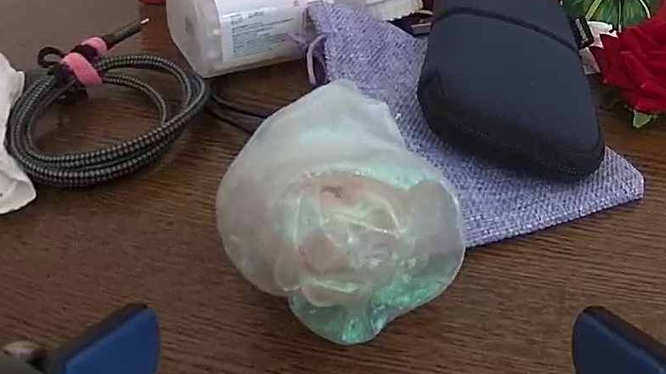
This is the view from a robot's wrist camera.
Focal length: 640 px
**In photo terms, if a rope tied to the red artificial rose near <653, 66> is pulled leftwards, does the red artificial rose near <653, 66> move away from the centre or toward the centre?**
toward the centre

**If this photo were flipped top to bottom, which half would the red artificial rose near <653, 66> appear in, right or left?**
right

